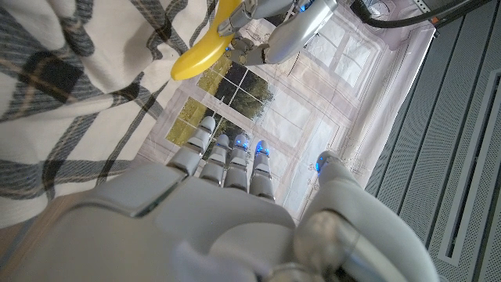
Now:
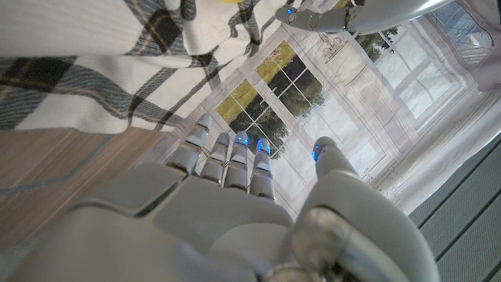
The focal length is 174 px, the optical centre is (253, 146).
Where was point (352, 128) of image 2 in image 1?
[305, 113]
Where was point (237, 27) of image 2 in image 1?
[159, 47]
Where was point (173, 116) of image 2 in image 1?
[116, 163]
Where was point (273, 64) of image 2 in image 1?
[214, 74]
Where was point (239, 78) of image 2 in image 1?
[183, 98]
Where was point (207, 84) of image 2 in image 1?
[147, 115]
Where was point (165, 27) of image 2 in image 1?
[55, 72]
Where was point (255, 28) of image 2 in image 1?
[181, 44]
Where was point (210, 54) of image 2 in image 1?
[136, 84]
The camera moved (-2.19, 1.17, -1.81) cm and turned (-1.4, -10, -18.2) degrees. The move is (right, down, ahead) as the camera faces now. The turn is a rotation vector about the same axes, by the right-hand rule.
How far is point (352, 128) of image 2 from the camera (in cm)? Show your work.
Match in image 1: (305, 113)
Lens distortion: small
With the camera's turn undone = (305, 113) rotated by (1.4, 10, 18.2) degrees = (349, 130)
Shift in x = 349 − 352 = -3 px, too small to triangulate
Depth by eye ≈ 65.1 cm
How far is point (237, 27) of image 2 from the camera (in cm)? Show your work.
Match in image 1: (159, 47)
Lens distortion: small, but non-square pixels can throw off triangulation
Depth by eye ≈ 38.1 cm
